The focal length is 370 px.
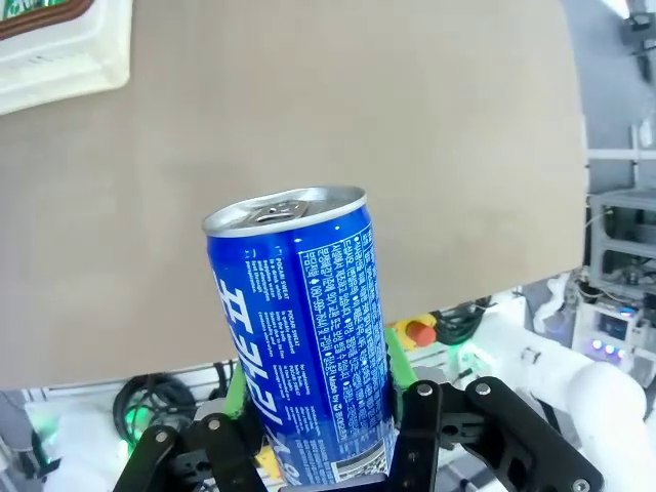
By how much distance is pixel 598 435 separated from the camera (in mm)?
411

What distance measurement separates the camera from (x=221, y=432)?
97 millimetres

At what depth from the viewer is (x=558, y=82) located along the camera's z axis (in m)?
0.585

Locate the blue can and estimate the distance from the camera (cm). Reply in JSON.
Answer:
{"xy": [301, 327], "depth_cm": 9.9}

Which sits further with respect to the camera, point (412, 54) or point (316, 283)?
point (412, 54)

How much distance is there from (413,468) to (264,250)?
66 mm

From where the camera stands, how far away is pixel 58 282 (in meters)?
0.349

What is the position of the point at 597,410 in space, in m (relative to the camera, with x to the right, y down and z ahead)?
(0.393, 0.222, 0.430)

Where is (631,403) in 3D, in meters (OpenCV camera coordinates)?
(0.485, 0.230, 0.437)

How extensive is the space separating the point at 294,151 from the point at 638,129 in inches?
131.87

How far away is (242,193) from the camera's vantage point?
0.414 meters

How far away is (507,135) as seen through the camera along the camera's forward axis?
55.0cm

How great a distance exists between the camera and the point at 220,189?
1.323 ft

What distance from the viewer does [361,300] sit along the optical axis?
105 mm

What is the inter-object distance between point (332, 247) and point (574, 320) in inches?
109.05

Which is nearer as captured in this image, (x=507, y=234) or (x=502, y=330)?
(x=507, y=234)

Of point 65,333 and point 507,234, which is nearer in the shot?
point 65,333

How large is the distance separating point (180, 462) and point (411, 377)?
0.079 meters
